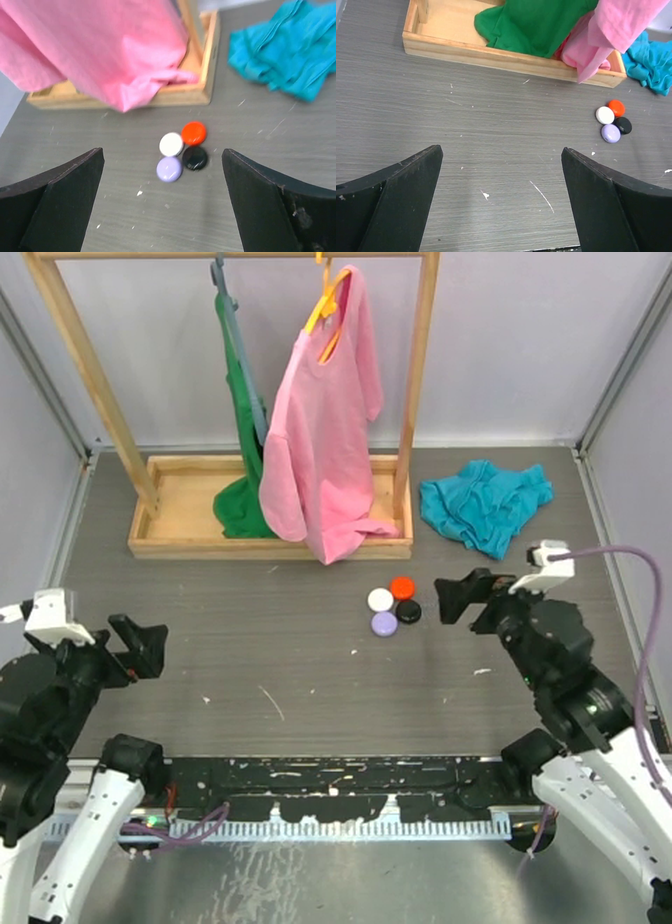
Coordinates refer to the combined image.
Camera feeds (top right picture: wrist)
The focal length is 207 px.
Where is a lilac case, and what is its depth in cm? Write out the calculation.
Location: (610, 133)
Edges: (603, 126), (618, 140)
Size in the image = sqrt((618 - 603)^2 + (140 - 126)^2) = 21 px
Physical size ≈ 5.1 cm
Distance = focal length * physical size / size in the image = 207 * 5.1 / 21 = 50.3 cm
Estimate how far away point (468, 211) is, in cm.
37.1
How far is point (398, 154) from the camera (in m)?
0.373
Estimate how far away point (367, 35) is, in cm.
44.3
